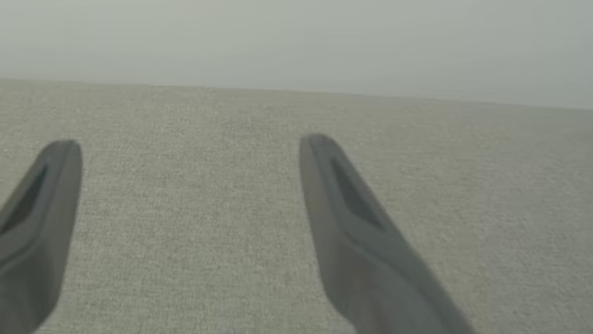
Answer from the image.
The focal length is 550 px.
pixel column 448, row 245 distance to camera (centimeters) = 33
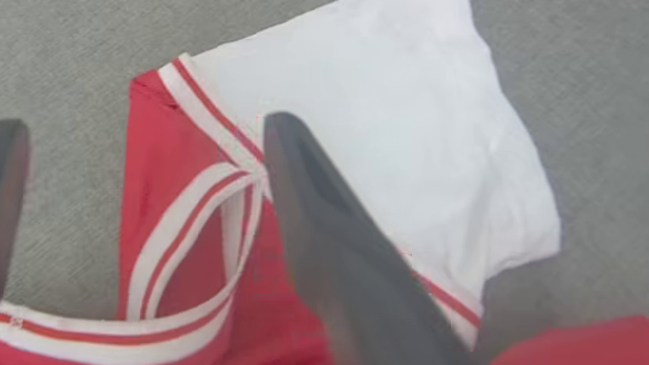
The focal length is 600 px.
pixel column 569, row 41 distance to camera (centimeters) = 29
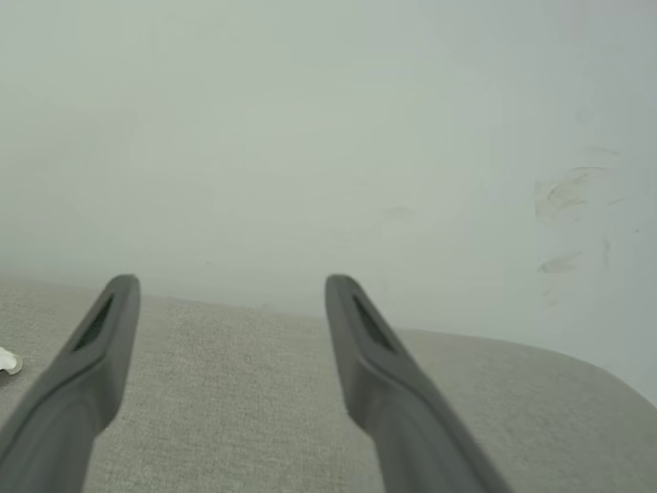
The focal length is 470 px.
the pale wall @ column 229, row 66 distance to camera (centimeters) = 52
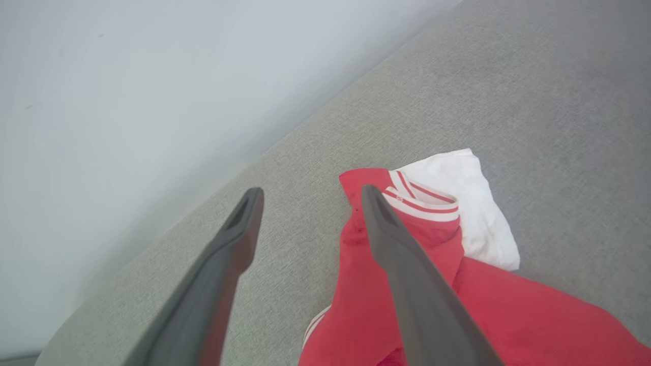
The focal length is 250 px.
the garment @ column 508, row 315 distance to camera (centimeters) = 18
